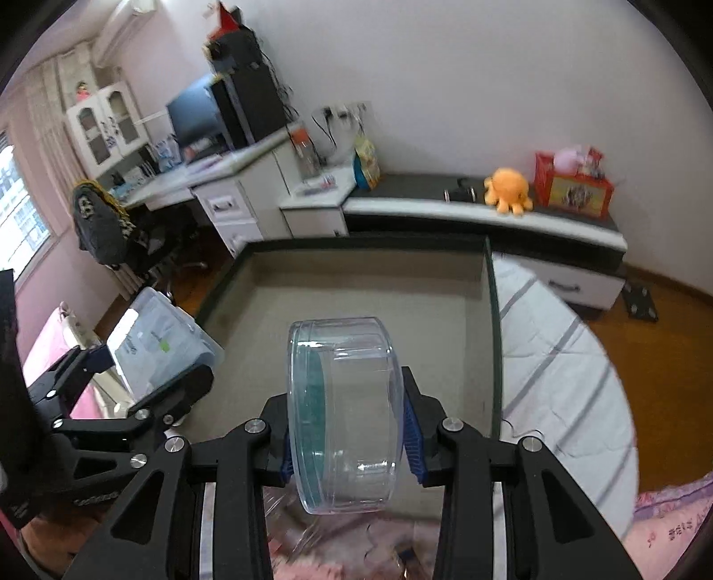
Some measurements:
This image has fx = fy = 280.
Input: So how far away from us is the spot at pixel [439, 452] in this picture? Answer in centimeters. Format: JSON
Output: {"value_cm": 7.0}
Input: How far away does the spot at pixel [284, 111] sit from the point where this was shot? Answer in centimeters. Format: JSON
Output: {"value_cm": 108.7}
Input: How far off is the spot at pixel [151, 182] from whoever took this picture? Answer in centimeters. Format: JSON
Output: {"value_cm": 148.7}
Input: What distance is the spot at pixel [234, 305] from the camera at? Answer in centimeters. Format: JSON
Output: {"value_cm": 30.8}
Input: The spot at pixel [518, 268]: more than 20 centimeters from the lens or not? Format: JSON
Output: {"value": true}
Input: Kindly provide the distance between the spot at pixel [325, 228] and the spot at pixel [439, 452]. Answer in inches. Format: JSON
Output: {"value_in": 46.0}
